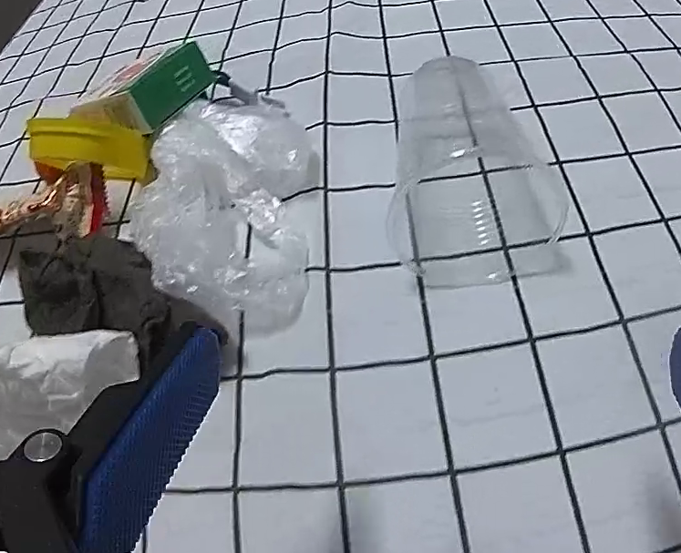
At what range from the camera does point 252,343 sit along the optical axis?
0.23 meters

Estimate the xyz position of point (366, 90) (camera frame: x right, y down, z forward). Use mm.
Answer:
(13, -108, 315)

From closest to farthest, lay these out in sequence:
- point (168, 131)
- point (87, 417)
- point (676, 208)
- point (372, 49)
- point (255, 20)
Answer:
point (87, 417)
point (676, 208)
point (168, 131)
point (372, 49)
point (255, 20)

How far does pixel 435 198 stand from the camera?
26.0 centimetres

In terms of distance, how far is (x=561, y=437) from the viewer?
0.18 metres

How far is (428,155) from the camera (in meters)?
0.28

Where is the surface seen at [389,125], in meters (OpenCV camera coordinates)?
(0.026, -0.081, 0.295)

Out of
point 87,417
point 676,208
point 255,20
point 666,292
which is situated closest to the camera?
point 87,417

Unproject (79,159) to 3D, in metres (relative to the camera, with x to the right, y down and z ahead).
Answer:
(-0.136, -0.054, 0.262)

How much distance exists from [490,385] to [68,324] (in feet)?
0.54

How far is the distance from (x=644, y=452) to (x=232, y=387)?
0.515 feet

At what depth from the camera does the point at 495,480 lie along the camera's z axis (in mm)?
181

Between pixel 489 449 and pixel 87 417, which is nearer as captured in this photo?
pixel 87 417

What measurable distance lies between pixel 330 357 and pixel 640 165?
178mm

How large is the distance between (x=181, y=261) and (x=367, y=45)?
206mm

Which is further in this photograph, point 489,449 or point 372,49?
point 372,49

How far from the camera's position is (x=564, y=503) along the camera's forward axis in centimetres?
17.0

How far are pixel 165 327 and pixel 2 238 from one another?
16.9 cm

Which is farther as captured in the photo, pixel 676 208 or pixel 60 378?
pixel 676 208

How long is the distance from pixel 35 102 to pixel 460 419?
38.5 cm

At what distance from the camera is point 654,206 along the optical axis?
0.23 m

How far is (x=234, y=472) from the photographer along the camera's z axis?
0.652 ft

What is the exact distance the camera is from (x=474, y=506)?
6.95 inches
